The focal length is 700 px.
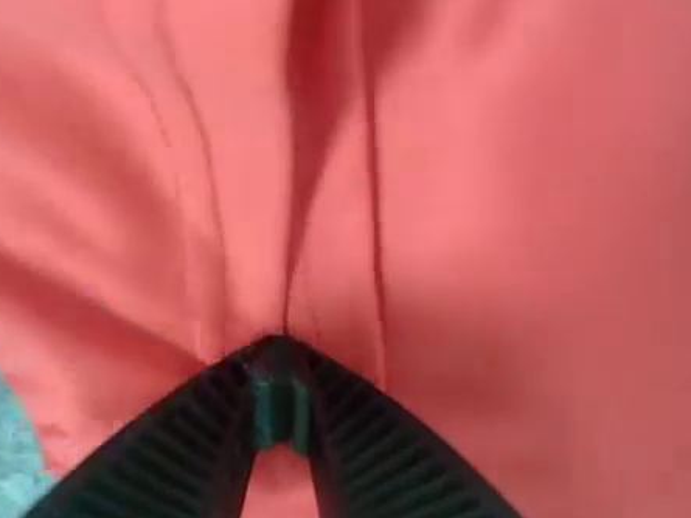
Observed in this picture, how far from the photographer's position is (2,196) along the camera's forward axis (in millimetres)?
114

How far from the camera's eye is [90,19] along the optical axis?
0.104 m

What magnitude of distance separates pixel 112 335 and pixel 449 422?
6.3cm

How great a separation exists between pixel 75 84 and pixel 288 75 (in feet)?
0.108

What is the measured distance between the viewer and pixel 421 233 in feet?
0.382

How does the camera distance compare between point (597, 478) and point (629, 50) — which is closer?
point (629, 50)

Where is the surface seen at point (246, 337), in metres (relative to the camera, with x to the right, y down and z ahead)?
(-0.018, 0.014, 0.124)

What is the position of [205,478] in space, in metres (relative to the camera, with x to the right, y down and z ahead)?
(-0.019, 0.029, 0.094)

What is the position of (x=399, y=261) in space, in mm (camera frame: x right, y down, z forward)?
(9, 0, 118)

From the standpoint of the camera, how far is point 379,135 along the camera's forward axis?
11.0 cm

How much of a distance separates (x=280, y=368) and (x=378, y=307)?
0.065ft

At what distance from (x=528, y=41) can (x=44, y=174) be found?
0.258ft

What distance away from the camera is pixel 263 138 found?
0.357ft

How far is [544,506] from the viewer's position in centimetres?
14.1

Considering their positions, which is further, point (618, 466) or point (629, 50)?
point (618, 466)

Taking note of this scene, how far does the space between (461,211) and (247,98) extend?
3.9 cm

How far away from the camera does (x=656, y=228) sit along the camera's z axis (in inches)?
4.56

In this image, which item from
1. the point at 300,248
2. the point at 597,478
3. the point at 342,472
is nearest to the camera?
the point at 342,472

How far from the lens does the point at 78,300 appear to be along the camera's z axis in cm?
12.1

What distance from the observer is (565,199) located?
0.114 metres

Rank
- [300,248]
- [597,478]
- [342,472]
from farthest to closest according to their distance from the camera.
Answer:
[597,478] → [300,248] → [342,472]

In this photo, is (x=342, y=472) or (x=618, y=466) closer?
(x=342, y=472)

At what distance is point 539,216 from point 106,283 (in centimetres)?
7.4
